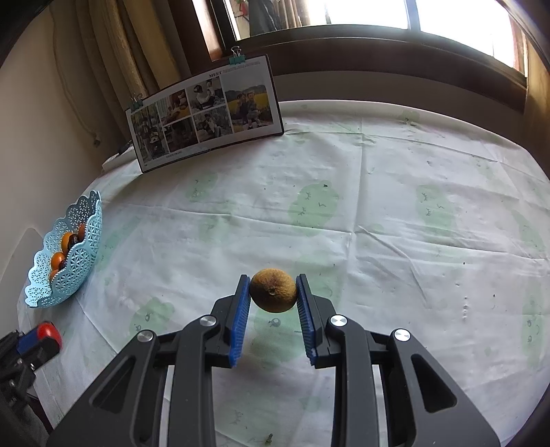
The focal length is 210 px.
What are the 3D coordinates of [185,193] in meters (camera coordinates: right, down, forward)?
(-0.118, -0.044, 0.264)

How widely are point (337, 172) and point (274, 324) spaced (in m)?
0.171

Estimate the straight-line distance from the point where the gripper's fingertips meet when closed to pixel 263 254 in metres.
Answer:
0.045

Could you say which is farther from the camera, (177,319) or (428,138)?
(428,138)

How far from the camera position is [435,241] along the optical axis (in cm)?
13.8

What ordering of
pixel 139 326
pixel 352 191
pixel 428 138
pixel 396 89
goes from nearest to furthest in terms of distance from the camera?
pixel 139 326 < pixel 352 191 < pixel 428 138 < pixel 396 89

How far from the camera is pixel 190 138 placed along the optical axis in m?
0.332

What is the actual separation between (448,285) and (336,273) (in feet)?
0.297

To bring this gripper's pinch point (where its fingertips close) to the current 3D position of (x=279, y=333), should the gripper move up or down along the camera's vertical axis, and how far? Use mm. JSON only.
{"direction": "down", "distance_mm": 33}

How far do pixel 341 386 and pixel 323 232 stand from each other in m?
0.134

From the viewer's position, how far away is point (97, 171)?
675 millimetres

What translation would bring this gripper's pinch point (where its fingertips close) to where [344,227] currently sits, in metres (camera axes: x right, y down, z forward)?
(0.059, -0.036, 0.042)

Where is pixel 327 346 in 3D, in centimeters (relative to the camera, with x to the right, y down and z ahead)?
(2.0, 4.5, 6.8)

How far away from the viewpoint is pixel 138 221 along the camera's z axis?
0.818 feet

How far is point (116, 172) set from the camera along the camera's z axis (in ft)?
1.457

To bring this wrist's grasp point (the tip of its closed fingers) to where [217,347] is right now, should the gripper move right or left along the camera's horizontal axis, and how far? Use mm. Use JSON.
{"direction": "left", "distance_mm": 22}

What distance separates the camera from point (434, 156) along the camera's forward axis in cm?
21.1

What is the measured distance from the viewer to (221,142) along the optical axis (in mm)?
335

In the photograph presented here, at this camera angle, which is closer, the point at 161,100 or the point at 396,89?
the point at 161,100

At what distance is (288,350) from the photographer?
11.6 centimetres

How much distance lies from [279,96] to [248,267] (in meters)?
0.652

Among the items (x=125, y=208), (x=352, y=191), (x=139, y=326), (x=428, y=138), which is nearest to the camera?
(x=139, y=326)

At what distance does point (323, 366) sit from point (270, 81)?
356mm

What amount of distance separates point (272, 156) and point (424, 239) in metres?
0.210

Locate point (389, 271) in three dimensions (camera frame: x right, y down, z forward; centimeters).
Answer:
(8.5, 3.2, 13.5)

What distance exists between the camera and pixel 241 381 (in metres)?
0.106

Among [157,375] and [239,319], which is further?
[239,319]
